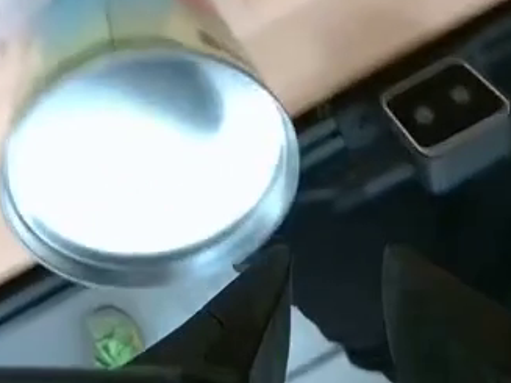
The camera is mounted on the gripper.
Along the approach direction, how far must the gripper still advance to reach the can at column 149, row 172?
1.3 centimeters
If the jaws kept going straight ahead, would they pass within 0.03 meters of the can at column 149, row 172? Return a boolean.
False
